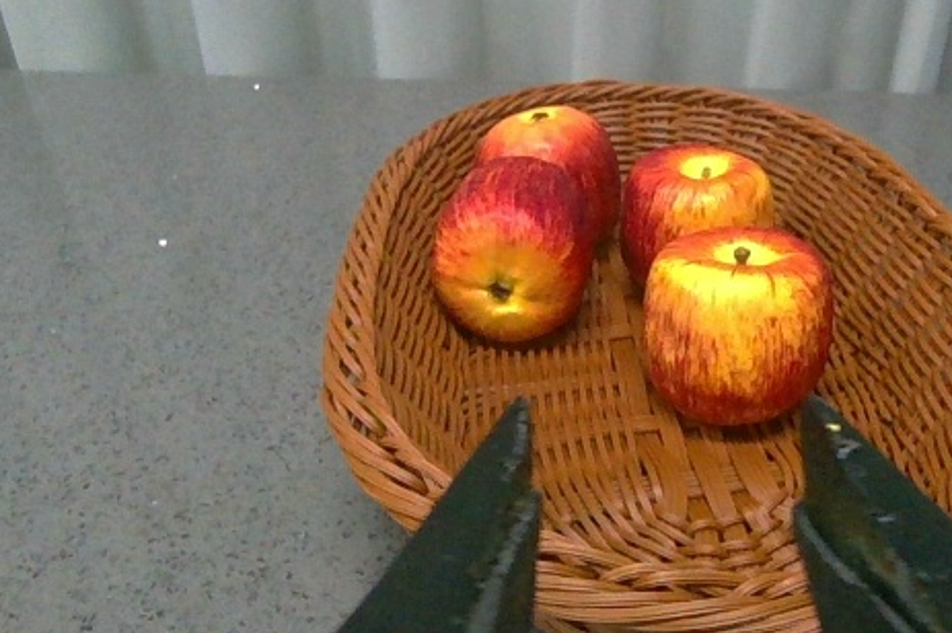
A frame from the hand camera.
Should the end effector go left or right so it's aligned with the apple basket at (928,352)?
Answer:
Right, no doubt.
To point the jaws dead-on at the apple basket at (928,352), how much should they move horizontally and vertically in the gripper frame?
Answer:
You'd move 119 mm to the right and 115 mm down.
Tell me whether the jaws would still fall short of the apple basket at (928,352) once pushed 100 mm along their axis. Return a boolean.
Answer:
true
